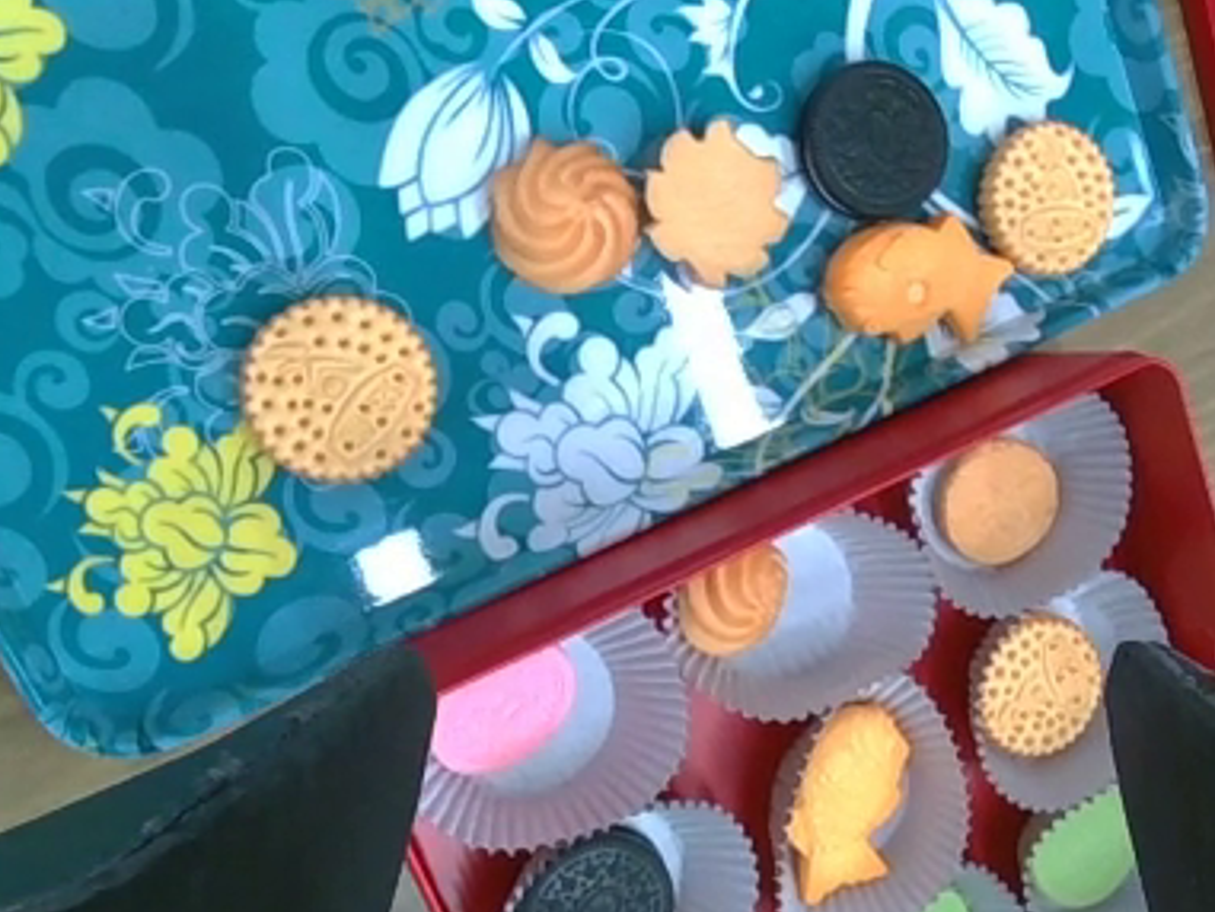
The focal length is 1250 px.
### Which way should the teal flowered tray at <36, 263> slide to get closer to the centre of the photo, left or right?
right

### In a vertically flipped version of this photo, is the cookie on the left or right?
right

